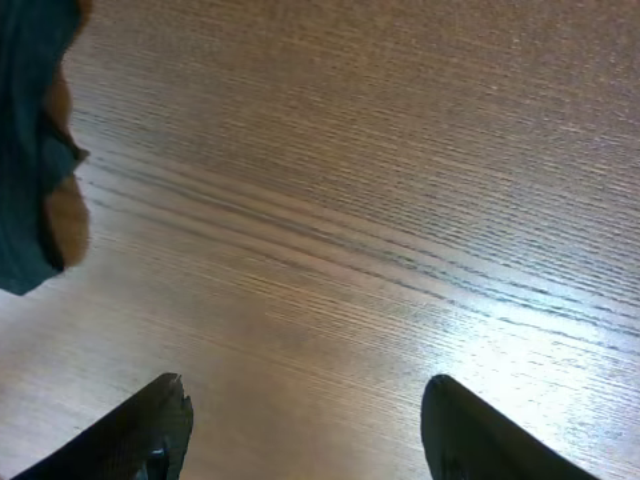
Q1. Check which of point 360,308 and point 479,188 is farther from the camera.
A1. point 360,308

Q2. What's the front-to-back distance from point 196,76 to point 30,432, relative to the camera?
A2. about 0.139 m

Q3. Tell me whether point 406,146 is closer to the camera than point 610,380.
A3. yep

